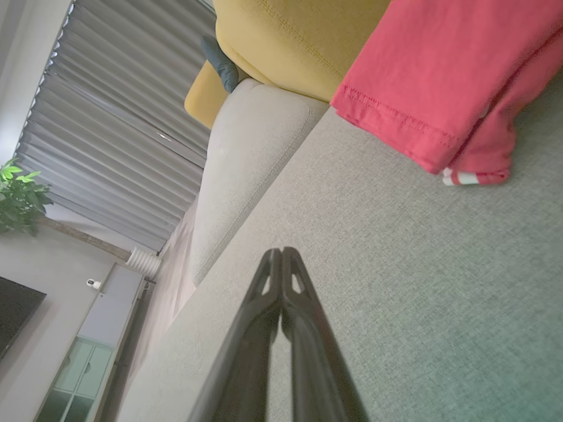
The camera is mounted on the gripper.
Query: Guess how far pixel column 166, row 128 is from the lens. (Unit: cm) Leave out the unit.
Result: 369.1
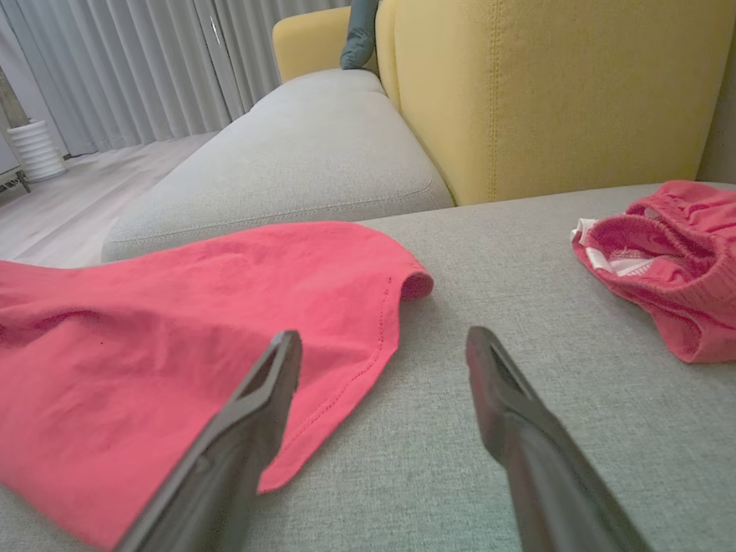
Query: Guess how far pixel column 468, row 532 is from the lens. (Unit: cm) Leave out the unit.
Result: 14.4
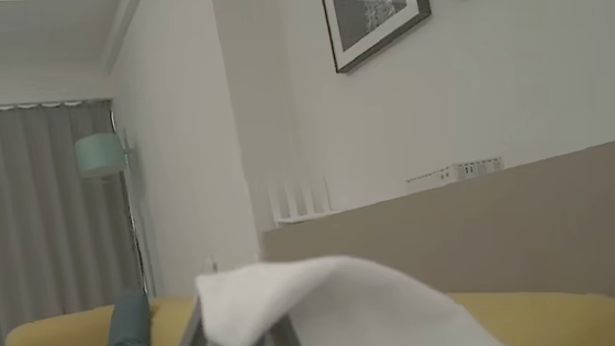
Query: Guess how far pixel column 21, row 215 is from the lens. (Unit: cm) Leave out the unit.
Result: 338.8
